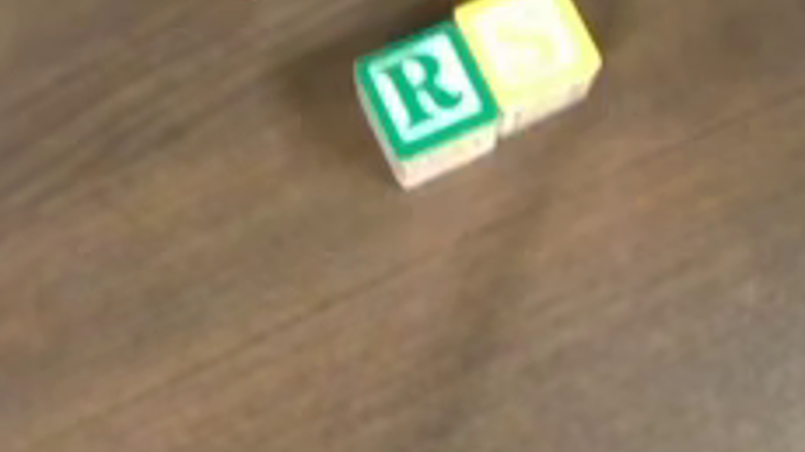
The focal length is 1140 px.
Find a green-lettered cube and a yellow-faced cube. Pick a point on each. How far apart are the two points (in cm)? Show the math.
Green-lettered cube: pixel (428, 99), depth: about 29.9 cm
Yellow-faced cube: pixel (519, 22), depth: about 30.5 cm
Offset in the image plane: about 3.2 cm
Depth offset = 30.5 - 29.9 = 0.6 cm
Total distance = sqrt(offset in the image plane^2 + depth offset^2) = sqrt(3.2^2 + 0.6^2) = 3.3 cm
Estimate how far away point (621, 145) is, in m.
0.333
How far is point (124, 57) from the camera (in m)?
0.326
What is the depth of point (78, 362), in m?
0.309
